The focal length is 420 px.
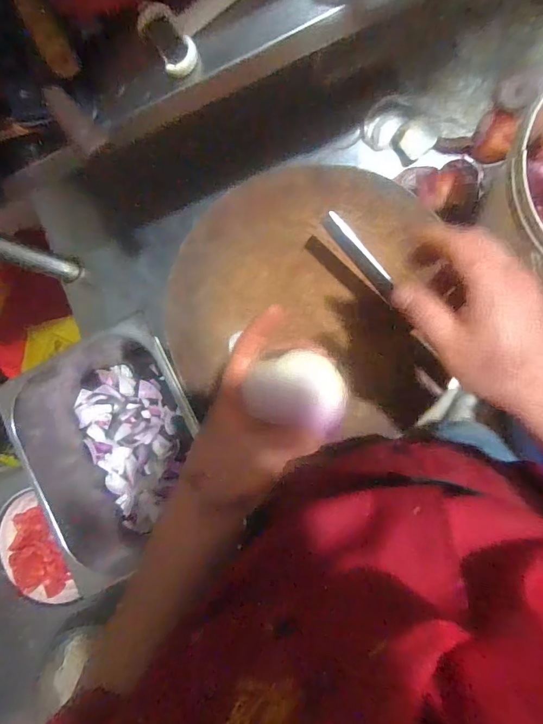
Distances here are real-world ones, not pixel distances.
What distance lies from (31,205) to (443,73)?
26.67 inches

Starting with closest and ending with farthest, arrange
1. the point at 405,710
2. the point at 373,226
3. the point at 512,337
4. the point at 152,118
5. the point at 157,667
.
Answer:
1. the point at 405,710
2. the point at 157,667
3. the point at 512,337
4. the point at 152,118
5. the point at 373,226

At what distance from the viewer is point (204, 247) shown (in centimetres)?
61.4

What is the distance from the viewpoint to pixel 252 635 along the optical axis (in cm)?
27.3

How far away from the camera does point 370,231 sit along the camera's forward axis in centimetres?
58.0

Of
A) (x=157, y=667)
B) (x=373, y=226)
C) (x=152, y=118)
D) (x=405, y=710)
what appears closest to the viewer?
(x=405, y=710)

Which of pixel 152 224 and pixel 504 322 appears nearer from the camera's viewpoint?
pixel 504 322

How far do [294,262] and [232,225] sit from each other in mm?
106

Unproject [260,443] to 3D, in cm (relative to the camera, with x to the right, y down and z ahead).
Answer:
(-0.9, 6.3, 32.7)

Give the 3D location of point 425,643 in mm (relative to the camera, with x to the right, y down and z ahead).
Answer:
(74, 134, 202)

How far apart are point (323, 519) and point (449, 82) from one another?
66.0 centimetres

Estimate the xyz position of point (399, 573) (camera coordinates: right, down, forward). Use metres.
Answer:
(0.085, 0.141, 0.282)

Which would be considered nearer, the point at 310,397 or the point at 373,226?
the point at 310,397

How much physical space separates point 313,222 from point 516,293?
1.182 ft

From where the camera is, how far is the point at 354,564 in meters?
0.301

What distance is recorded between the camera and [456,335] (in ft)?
1.023

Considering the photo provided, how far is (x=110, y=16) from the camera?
1.349ft

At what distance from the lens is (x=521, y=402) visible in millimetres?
301

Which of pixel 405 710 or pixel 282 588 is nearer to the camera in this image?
pixel 405 710

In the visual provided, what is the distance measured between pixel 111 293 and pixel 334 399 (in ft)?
1.989

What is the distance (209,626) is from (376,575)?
0.387ft

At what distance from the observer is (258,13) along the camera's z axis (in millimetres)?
413

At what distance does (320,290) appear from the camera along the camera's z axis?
0.600 metres
